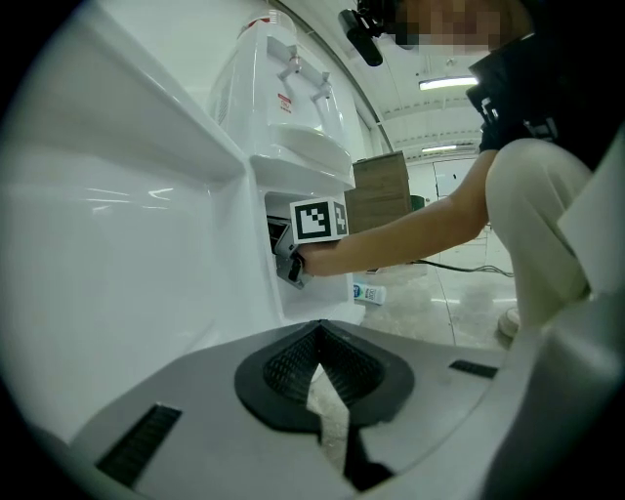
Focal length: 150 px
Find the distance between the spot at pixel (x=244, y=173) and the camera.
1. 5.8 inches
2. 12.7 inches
1.
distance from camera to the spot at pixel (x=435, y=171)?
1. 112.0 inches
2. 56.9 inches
1.
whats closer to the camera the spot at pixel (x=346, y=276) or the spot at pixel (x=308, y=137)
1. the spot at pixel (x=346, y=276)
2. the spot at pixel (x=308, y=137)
2.
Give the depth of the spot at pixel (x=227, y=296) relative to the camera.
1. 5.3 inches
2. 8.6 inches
1.
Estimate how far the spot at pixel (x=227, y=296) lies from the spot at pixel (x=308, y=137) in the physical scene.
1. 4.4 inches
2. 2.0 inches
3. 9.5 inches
3.
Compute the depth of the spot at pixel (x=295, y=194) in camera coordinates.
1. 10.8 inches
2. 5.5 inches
1.
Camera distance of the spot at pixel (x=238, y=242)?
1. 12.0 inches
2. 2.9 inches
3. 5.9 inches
3.
